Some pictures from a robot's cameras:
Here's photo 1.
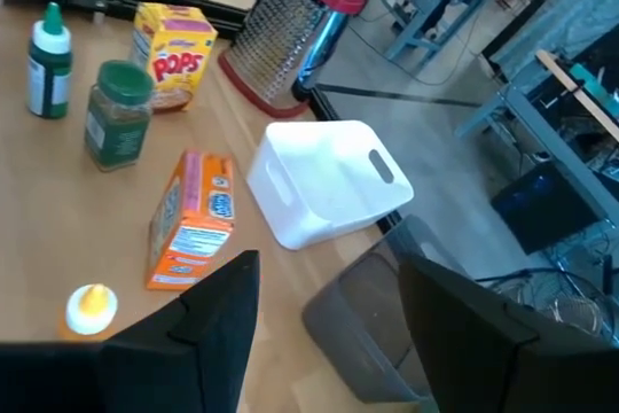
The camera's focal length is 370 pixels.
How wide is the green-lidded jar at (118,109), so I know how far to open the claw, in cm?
5 cm
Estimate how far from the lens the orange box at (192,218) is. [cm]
26 cm
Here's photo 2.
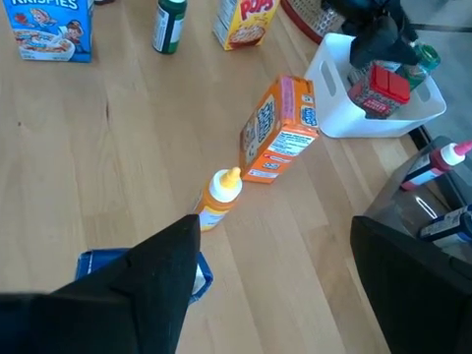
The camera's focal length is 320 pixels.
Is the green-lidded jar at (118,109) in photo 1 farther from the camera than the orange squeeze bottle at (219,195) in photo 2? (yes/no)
yes
